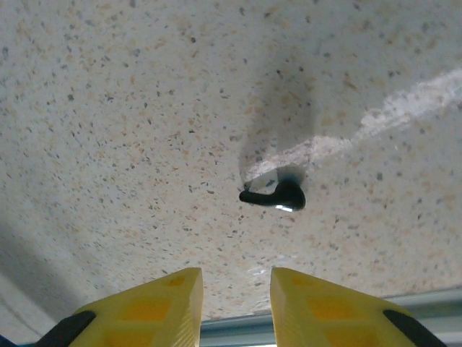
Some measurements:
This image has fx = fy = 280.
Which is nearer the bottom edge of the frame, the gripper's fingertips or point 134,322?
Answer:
Point 134,322
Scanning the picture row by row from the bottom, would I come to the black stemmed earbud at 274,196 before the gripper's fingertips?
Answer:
No
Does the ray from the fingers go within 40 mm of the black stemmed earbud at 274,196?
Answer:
Yes
